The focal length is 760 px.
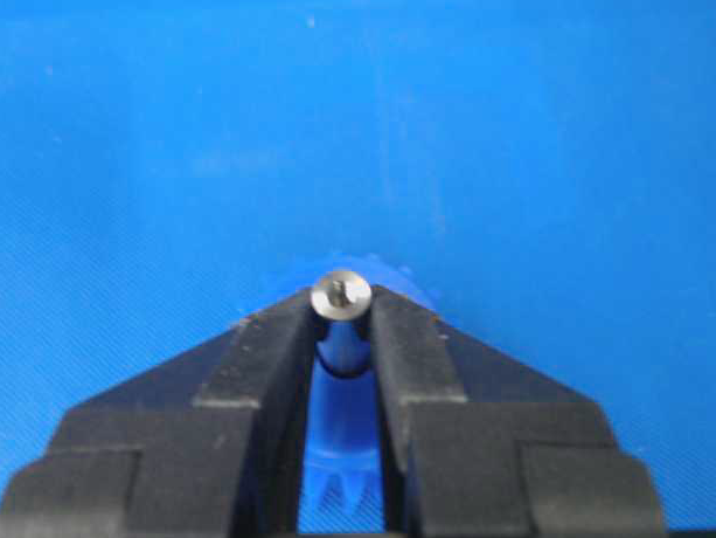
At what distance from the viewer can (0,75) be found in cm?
25.5

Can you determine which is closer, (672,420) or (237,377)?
(237,377)

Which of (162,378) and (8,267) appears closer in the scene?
(162,378)

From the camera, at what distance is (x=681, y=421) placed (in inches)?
8.25

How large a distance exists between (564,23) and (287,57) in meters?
0.10

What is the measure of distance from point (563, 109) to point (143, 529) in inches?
8.43

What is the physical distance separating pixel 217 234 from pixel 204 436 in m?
0.15

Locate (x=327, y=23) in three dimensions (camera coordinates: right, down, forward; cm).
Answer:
(-1.1, -8.6, 26.8)

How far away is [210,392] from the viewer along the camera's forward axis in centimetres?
10.1

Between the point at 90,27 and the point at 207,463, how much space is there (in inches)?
8.77

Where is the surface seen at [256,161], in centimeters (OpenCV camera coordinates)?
(-3.2, -3.4, 24.2)

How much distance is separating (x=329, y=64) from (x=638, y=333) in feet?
0.43

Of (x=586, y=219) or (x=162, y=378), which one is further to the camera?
(x=586, y=219)

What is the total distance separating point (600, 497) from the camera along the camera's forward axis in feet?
0.26

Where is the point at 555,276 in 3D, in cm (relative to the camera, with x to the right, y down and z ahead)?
(5.9, 0.2, 22.8)

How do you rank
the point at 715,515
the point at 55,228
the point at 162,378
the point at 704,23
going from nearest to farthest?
the point at 162,378, the point at 715,515, the point at 55,228, the point at 704,23

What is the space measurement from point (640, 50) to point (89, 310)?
0.20 metres

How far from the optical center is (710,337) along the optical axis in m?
0.22

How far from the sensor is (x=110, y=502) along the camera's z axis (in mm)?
79

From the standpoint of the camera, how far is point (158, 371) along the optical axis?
0.11m

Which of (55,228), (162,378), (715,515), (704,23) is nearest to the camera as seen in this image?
(162,378)

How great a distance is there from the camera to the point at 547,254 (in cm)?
23.1

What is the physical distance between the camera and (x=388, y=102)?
0.25 metres
